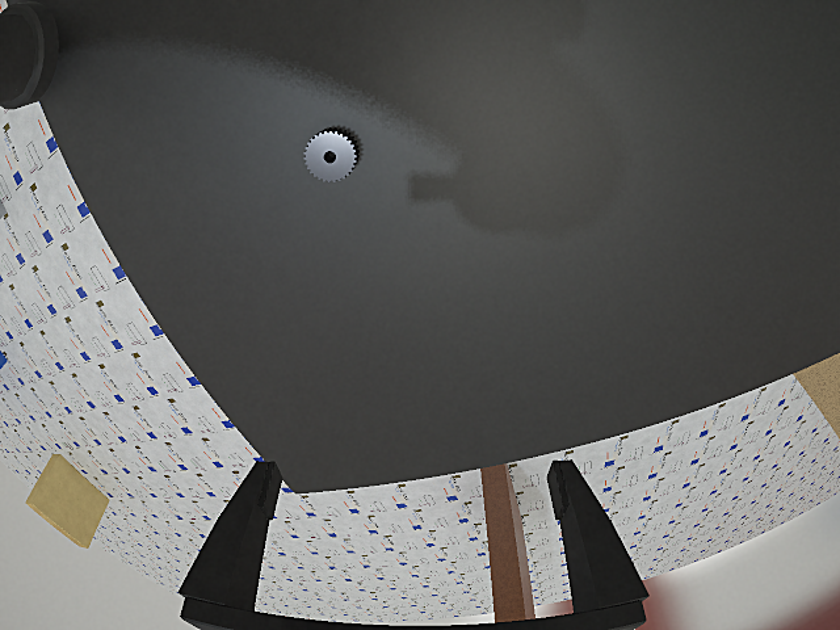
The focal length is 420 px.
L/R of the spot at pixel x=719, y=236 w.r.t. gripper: right
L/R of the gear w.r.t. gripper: left
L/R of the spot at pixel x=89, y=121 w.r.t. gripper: left
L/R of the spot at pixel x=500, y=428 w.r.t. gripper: right
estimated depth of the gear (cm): 24.5
